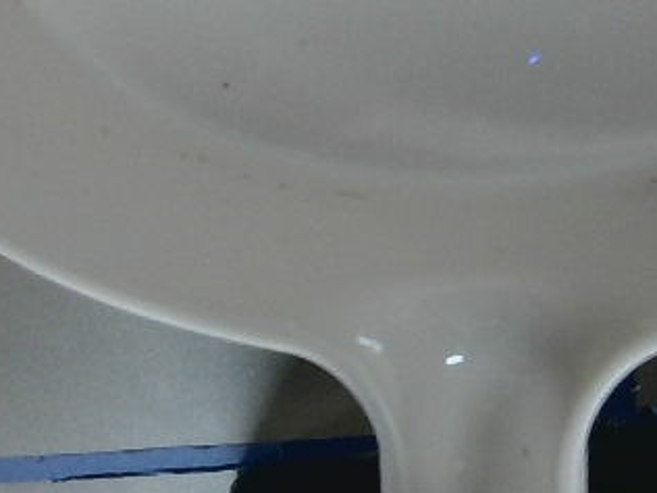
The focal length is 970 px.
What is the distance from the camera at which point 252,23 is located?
7.81 inches

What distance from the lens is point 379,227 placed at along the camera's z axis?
0.581 feet

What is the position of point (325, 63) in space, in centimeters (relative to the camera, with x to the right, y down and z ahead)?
(0.0, -3.6, 19.4)

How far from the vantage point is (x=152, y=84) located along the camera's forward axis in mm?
198

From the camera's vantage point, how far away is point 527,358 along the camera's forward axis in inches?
5.69

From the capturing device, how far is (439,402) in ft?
0.474

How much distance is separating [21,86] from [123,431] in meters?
0.128

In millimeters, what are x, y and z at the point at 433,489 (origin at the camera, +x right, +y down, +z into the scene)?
(16, 36, 141)

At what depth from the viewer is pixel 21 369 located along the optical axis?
275 millimetres

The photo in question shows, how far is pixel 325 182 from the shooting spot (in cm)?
19.1

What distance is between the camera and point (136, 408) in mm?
277

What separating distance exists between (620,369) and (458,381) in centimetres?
2.4

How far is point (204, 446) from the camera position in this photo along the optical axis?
0.919 ft

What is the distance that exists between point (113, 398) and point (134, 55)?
113 millimetres

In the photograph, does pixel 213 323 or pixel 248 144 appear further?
pixel 248 144

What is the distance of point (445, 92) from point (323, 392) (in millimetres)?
105

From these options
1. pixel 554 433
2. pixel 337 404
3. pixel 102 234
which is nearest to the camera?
pixel 554 433

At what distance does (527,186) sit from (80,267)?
8.4cm

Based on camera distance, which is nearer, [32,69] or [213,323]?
[213,323]

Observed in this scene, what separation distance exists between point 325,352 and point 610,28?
90 millimetres

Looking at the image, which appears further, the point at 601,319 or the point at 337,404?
the point at 337,404

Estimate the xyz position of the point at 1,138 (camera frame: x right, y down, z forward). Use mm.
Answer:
(-55, -18, 171)

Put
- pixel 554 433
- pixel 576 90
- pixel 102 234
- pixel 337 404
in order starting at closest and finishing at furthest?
pixel 554 433 < pixel 102 234 < pixel 576 90 < pixel 337 404
